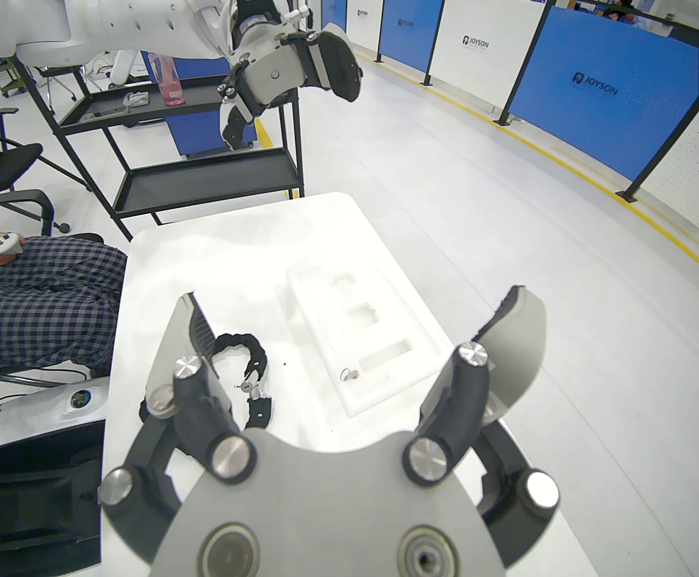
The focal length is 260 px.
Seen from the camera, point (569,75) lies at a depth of 2.1 metres.
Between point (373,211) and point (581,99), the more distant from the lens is point (581,99).
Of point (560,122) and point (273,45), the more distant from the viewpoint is point (560,122).
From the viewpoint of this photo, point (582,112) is 2.2 metres away.
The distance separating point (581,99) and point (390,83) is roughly 2.3 metres.
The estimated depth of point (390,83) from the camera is 3.5 metres.
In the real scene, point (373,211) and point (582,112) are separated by 2.3 metres, point to point.
